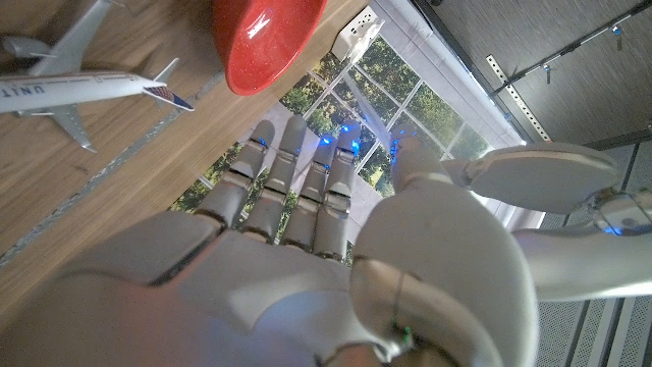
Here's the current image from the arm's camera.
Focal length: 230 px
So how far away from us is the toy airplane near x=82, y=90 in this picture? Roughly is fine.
Roughly 6 inches.
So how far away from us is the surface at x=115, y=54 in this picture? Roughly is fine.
Roughly 7 inches.
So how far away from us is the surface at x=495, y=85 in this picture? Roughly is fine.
Roughly 66 inches.
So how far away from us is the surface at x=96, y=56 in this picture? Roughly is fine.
Roughly 7 inches.
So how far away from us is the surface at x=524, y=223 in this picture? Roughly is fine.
Roughly 30 inches.
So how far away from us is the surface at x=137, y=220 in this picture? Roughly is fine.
Roughly 16 inches.
